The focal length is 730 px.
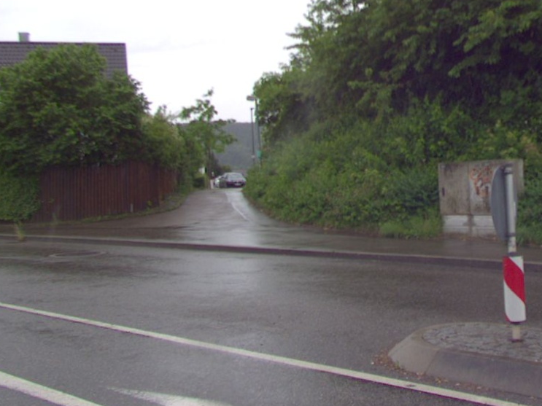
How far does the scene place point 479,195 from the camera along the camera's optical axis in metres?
14.7

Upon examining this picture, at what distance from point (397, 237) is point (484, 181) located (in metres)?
2.30

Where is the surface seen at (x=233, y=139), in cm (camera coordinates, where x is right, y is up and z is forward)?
(-231, 412, 4944)

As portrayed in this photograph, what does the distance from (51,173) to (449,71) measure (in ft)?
43.0

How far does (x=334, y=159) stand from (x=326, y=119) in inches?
346

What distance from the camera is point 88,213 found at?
2428 cm

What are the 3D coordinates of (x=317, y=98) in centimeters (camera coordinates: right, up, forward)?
(175, 375, 2673)

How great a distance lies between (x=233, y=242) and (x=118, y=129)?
877 cm

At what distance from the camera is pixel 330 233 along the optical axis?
17.6 m

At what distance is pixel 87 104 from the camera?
79.1ft

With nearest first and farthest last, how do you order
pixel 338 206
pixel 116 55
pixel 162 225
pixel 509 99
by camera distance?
pixel 509 99
pixel 338 206
pixel 162 225
pixel 116 55

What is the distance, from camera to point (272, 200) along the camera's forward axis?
21.8 metres

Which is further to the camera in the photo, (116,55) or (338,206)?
(116,55)

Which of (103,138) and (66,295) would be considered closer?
(66,295)

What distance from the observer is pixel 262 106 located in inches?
1340

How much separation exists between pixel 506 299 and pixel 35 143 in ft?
51.9

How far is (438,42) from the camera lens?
670 inches

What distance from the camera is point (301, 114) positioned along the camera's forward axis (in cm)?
3136

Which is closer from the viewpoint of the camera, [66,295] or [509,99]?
[66,295]

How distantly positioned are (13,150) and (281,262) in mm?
13261

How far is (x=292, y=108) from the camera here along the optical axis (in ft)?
104

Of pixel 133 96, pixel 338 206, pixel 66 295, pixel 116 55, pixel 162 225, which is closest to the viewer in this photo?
pixel 66 295

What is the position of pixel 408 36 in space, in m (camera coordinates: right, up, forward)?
(3.42, 4.01, 17.58)
